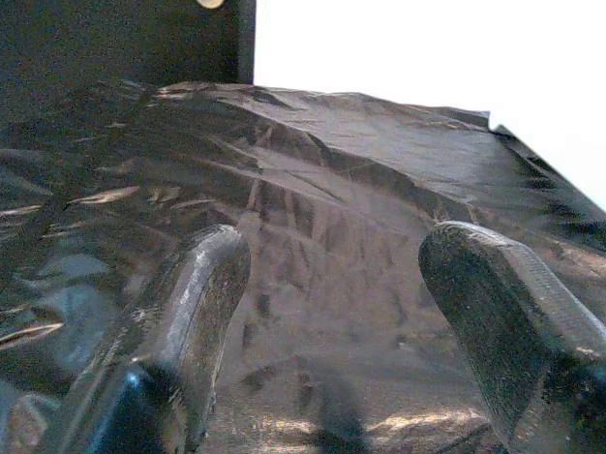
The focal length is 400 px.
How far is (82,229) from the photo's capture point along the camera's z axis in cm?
25.6

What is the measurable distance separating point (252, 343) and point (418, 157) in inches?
13.38

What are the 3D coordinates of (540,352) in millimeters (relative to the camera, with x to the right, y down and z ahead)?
(37, 20, 61)

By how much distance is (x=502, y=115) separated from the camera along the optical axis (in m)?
0.592

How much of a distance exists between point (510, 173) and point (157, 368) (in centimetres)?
48.2

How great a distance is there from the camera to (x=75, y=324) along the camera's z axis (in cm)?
18.8

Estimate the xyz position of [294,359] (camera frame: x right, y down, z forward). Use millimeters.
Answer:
(-4, 62, 184)

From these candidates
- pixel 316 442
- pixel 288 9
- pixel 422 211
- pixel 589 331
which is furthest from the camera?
pixel 288 9

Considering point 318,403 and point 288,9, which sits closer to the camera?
point 318,403

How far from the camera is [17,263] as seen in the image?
221 mm

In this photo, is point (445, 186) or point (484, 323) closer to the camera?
point (484, 323)

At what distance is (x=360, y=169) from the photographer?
391 mm

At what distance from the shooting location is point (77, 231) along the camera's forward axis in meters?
0.255

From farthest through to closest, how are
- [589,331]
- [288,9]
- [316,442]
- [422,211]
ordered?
[288,9] > [422,211] > [316,442] > [589,331]

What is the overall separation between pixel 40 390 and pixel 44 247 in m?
0.108

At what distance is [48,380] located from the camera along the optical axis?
16.2cm

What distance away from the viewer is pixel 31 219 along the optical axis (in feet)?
0.859

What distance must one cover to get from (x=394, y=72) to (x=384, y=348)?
0.661 metres

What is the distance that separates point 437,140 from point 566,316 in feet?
1.654

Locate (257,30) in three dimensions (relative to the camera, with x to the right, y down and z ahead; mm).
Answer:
(-80, -346, 690)

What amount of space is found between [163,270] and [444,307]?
0.065 m

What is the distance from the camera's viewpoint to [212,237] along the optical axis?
8.8cm

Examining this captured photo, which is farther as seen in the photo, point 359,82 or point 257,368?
point 359,82
